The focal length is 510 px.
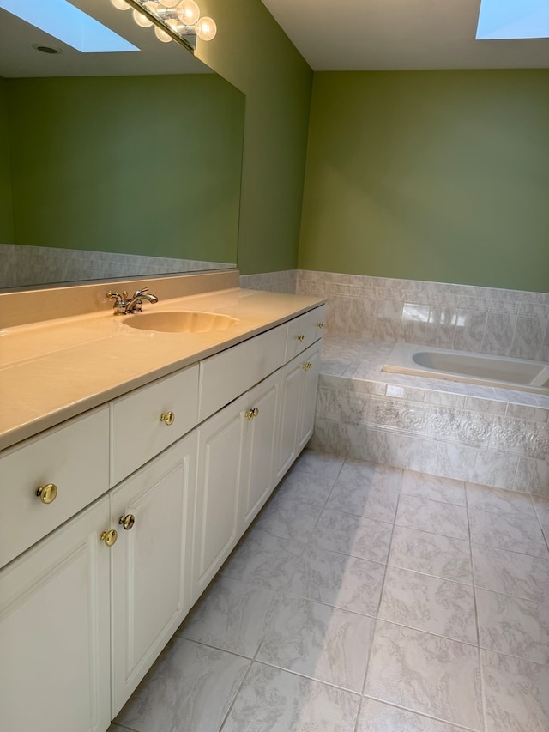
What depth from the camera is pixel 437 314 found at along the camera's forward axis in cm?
365

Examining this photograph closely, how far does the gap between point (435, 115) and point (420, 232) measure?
756mm

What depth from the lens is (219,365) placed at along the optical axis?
1.34 meters

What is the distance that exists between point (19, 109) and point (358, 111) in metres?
2.87

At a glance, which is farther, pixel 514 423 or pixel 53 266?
pixel 514 423

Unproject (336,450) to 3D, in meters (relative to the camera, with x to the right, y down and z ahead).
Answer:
(0.34, 0.46, 2.77)

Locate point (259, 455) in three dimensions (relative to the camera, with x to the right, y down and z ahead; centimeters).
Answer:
(-5, 31, 180)

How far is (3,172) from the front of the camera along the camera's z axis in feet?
3.94

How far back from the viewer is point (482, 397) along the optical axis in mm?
2508

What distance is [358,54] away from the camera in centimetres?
320

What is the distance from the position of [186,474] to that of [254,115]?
210 cm

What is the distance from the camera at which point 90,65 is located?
57.8 inches

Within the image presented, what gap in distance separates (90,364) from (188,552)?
0.58m

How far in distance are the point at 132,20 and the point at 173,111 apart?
336 millimetres

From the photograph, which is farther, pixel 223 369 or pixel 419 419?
pixel 419 419

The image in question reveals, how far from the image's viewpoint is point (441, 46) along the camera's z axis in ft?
9.71

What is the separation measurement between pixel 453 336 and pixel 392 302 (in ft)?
1.62

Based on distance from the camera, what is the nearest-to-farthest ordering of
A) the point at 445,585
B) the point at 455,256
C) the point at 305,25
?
1. the point at 445,585
2. the point at 305,25
3. the point at 455,256

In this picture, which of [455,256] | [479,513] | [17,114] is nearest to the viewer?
[17,114]

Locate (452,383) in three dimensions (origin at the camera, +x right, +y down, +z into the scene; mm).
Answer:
(948, 91, 2725)

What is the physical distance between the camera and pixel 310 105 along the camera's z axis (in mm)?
3635

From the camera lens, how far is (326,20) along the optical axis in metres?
2.72
